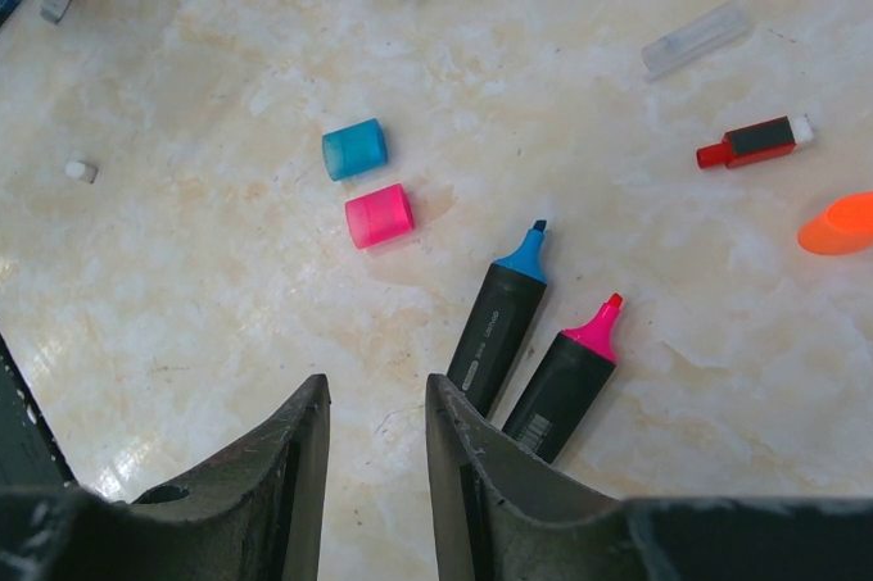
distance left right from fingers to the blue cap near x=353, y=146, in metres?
Looks like 0.016 m left.
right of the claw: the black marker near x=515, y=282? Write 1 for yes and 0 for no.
1
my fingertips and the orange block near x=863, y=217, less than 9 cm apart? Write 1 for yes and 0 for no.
0
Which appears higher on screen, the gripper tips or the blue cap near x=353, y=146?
In the frame, the blue cap near x=353, y=146 appears higher than the gripper tips.
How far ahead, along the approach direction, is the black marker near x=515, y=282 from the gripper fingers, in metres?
About 0.089 m along the axis.
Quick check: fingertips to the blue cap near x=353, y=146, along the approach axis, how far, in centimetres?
17.3 cm from the fingertips.
